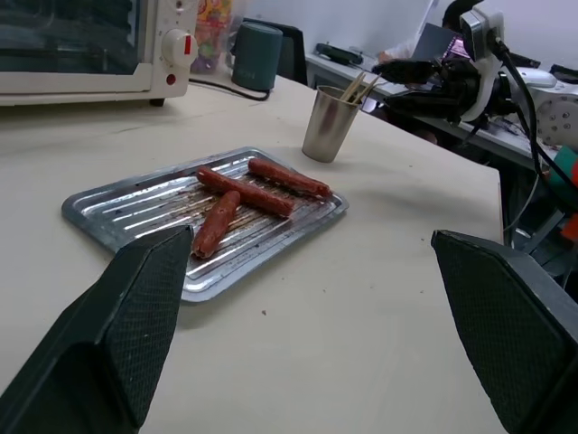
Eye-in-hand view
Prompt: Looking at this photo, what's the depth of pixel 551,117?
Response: 15.4 inches, roughly.

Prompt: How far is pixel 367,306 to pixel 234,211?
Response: I get 5.0 inches.

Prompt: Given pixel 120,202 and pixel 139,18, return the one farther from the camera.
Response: Pixel 139,18 is more distant.

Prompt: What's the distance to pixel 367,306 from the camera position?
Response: It's roughly 10.4 inches from the lens.

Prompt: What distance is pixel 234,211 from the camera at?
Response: Maybe 11.5 inches.

